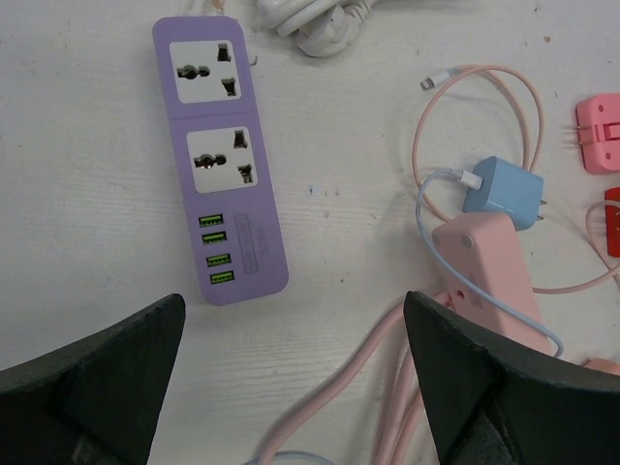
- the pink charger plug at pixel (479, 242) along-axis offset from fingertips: 5 centimetres
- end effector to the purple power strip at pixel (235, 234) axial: 6 centimetres
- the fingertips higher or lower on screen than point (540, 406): Higher
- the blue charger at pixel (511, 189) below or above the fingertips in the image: Above
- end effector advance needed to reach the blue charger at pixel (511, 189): 12 centimetres
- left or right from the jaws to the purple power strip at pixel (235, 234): Left
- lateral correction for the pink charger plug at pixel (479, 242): Right by 10 centimetres
